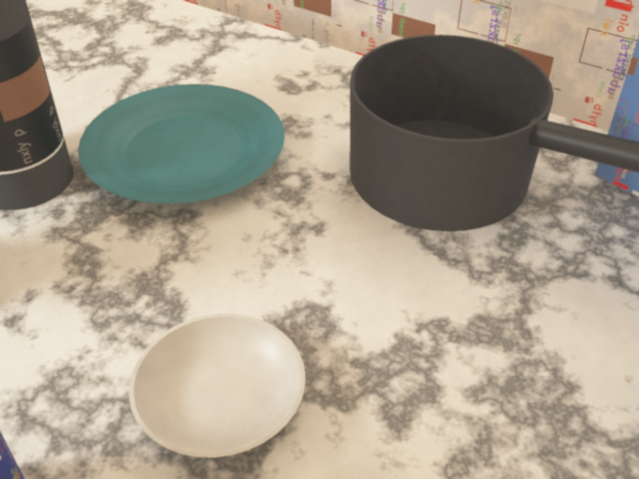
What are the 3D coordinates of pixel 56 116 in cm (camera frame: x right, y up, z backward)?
(-22.7, 10.7, -64.8)

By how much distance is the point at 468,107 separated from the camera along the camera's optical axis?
73.4 centimetres

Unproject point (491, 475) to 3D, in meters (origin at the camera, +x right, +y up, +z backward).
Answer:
(0.108, -0.148, -0.471)

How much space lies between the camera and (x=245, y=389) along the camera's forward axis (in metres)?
0.514

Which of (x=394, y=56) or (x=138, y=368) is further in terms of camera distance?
(x=394, y=56)

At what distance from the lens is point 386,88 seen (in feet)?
2.336

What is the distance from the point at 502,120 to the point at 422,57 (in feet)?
0.319

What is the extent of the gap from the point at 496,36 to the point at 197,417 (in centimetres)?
76.7

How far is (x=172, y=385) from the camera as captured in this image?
51.5cm

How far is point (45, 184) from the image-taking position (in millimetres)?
655

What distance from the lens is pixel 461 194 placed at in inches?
23.98

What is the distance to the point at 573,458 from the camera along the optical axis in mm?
480

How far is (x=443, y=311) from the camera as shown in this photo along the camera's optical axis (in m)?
0.572

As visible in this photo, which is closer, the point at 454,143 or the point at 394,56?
the point at 454,143

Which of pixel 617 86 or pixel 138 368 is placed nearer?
pixel 138 368

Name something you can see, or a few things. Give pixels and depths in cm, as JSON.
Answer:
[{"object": "bowl", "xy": [216, 385], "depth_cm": 51.7}, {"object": "pot", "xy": [460, 108], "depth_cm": 73.8}, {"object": "plate", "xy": [181, 143], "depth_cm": 72.4}]

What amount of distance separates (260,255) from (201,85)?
247 mm

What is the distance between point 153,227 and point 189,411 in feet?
0.641
